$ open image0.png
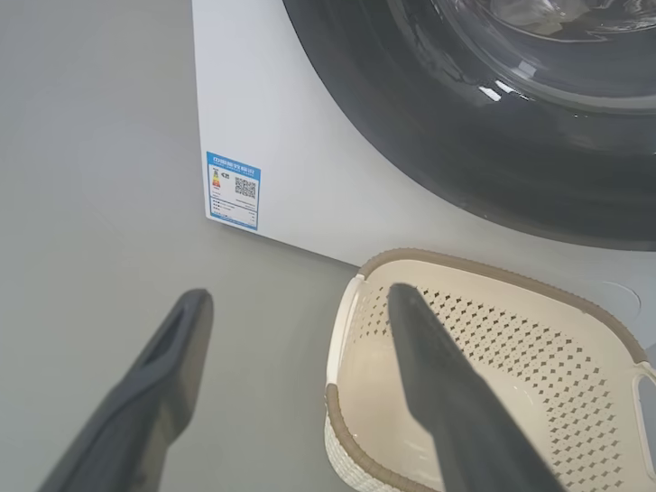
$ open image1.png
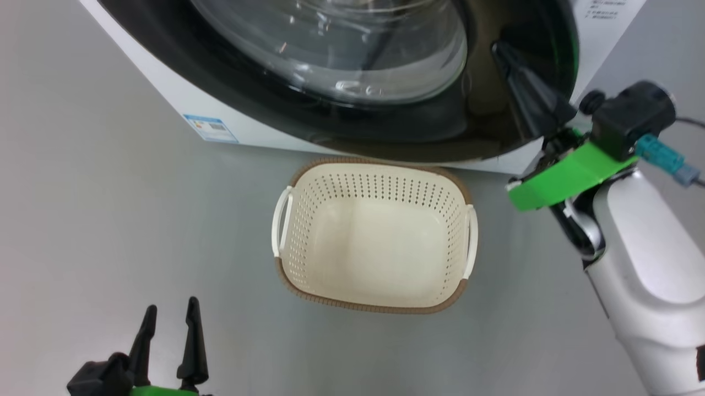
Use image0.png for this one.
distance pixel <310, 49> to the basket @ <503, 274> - 10.9 inches
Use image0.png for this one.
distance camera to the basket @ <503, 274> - 17.2 inches
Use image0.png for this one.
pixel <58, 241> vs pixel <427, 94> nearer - pixel <427, 94>
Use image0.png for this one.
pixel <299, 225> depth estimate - 20.7 inches
